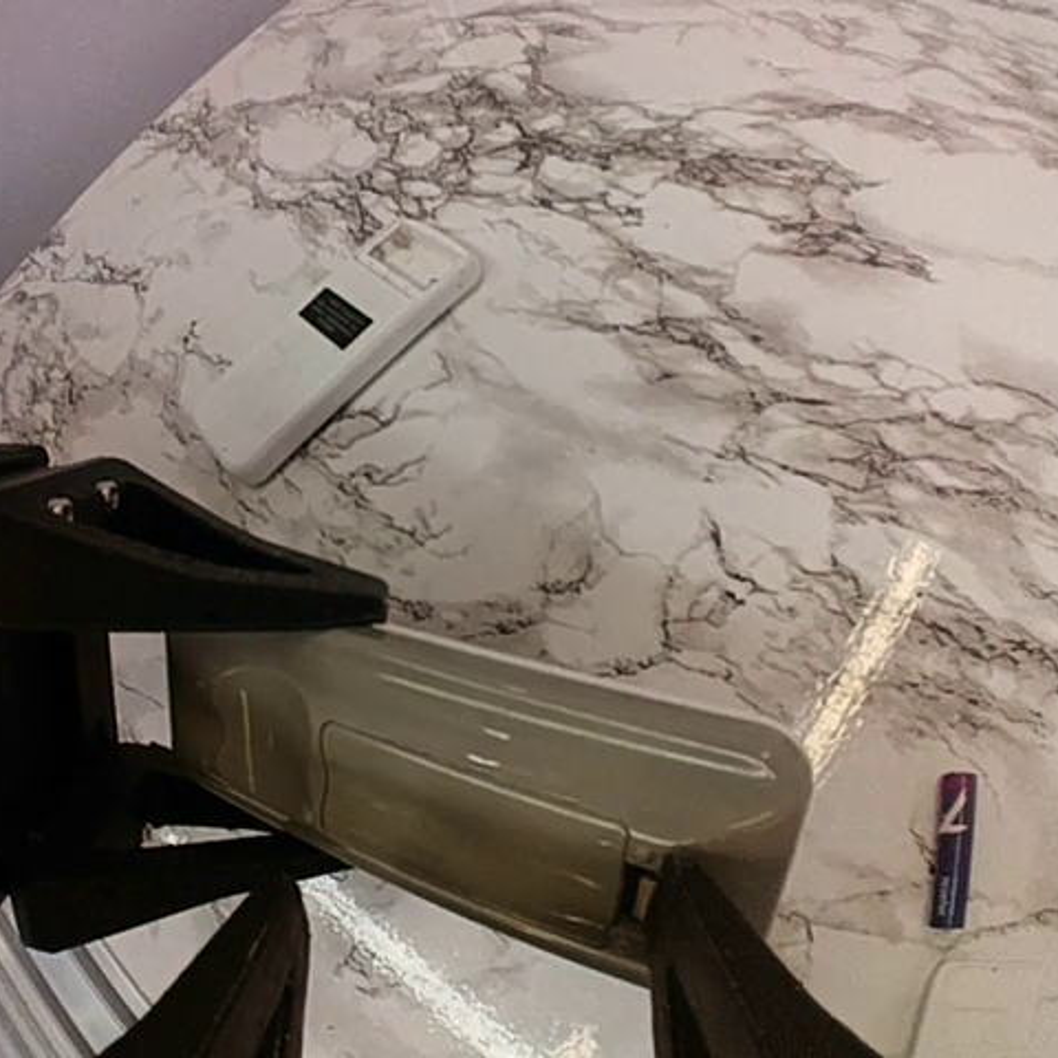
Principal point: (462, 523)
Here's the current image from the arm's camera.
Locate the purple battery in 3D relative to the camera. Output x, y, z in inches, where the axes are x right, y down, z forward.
5.3, 2.8, 6.6

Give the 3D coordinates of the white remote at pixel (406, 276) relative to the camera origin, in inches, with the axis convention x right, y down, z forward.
-0.9, -4.0, 12.0

